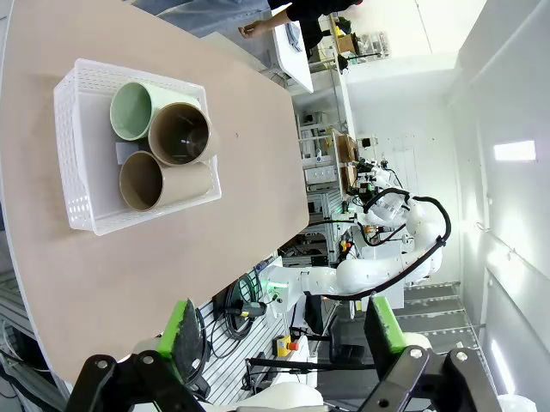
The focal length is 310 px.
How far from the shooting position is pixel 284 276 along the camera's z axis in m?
1.21

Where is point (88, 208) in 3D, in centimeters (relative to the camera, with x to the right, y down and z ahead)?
(-21.2, -0.2, 31.3)

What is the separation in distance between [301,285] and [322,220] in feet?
5.02

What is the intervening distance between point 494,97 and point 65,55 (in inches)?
137.27

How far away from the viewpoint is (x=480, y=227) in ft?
10.81

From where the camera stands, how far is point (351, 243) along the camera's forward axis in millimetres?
2841

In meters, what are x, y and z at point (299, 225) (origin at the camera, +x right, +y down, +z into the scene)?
(0.095, 0.058, 1.199)

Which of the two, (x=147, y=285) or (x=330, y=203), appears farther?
(x=330, y=203)

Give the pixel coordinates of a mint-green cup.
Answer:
(133, 111)

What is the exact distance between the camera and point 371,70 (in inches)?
154.76

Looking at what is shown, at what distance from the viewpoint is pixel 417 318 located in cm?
372.9

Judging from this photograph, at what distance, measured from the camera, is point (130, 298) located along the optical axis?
428mm

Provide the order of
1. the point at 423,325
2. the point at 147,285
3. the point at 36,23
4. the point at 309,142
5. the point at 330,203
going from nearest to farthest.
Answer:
the point at 36,23 < the point at 147,285 < the point at 330,203 < the point at 423,325 < the point at 309,142

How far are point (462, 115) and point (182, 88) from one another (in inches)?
170.19

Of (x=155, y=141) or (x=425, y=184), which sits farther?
(x=425, y=184)

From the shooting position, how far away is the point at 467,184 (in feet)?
12.48

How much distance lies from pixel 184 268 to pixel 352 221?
7.357 ft

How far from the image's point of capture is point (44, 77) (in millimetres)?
304

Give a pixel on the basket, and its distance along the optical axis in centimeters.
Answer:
(73,172), 33.2 centimeters
